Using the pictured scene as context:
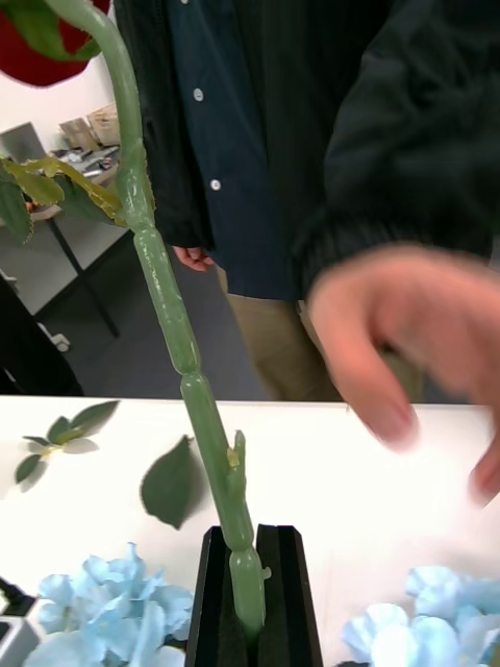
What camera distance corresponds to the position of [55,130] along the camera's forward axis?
100.11 inches

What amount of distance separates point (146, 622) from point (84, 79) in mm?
3228

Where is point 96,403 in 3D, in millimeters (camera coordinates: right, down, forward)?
(-223, 104, 615)

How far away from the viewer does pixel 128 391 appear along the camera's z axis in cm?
179.8

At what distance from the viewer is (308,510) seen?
0.399 meters

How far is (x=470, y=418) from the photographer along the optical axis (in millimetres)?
428

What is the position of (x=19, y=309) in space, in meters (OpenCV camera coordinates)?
(-0.804, -0.092, 1.450)

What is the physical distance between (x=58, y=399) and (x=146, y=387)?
114.6 cm

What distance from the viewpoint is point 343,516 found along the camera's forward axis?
386mm

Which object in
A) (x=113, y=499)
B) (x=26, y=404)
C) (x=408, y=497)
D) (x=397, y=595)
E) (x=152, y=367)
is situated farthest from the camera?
(x=152, y=367)

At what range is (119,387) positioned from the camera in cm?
183.4

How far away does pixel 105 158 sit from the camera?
2255mm

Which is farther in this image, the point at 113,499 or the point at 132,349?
the point at 132,349

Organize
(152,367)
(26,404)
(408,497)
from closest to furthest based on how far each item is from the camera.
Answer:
(408,497), (26,404), (152,367)

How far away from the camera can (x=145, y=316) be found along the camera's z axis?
2.264 meters

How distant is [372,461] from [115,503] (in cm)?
29.1

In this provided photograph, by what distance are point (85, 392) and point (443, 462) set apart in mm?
1744

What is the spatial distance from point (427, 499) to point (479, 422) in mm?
107

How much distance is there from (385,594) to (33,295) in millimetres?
2668

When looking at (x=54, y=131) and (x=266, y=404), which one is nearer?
(x=266, y=404)

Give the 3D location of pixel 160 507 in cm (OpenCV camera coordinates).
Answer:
(-9.1, 18.7, 44.3)

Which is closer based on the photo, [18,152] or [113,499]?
[113,499]

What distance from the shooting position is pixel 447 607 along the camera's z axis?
0.797ft
